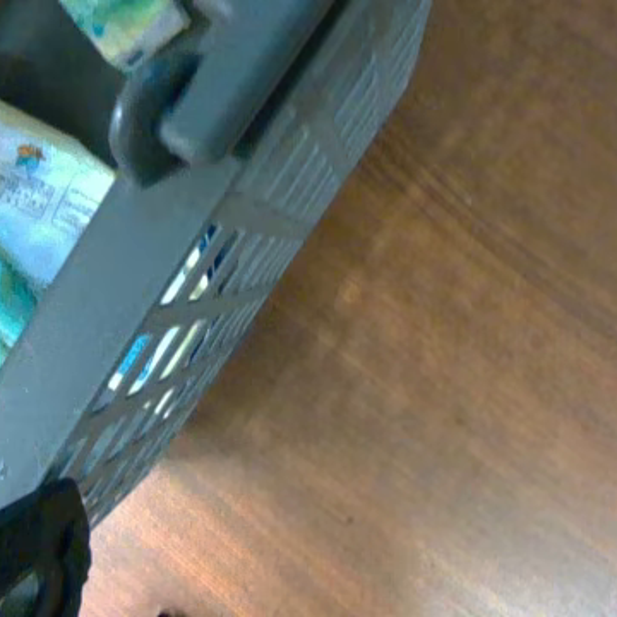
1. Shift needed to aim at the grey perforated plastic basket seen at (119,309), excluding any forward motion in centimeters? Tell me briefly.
Shift it 6.1 centimetres to the left and 1.0 centimetres up.
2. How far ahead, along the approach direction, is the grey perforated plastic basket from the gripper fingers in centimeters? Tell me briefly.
5.5 centimetres in the pointing direction.
